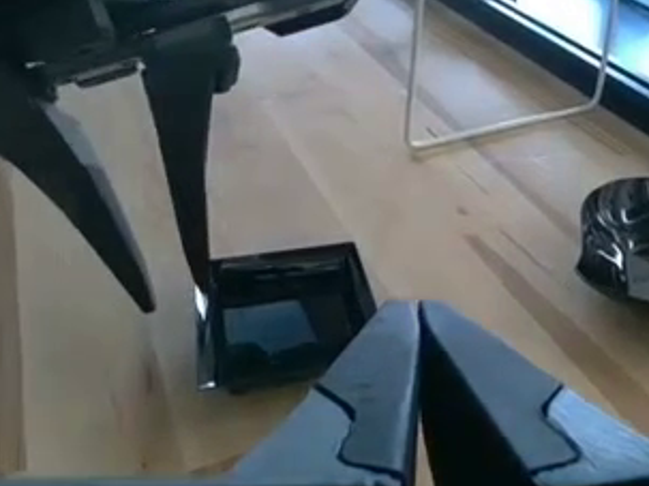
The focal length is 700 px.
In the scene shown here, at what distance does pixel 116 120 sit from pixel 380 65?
169 mm

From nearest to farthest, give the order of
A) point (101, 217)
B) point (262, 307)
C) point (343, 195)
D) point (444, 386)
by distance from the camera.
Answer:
point (444, 386) < point (101, 217) < point (262, 307) < point (343, 195)

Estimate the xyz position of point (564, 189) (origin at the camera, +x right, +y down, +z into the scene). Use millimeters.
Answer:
(117, -26, 330)

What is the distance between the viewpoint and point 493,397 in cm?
7.2

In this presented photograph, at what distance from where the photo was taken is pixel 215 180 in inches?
13.43

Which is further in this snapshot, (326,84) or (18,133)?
(326,84)

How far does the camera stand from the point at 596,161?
1.144 ft

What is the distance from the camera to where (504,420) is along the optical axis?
67 mm

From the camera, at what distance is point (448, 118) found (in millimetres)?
389

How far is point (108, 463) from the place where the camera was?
21.6 centimetres

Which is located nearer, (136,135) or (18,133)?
(18,133)

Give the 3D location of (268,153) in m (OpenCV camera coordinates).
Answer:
(-0.028, -0.047, 0.361)

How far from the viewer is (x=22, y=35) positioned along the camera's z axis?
195mm

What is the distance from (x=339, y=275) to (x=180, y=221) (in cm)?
6.5

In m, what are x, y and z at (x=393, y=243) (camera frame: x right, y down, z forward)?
(0.030, 0.000, 0.300)

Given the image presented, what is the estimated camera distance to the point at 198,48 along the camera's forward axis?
206 mm

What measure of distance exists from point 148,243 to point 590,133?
0.241m

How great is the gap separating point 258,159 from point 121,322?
0.124 m

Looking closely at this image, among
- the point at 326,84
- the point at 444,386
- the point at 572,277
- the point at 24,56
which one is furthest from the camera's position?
the point at 326,84

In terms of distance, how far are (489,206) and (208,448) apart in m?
0.171

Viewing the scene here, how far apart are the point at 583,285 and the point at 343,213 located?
109mm

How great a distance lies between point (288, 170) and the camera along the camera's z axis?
1.140 ft

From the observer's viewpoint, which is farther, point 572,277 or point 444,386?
point 572,277
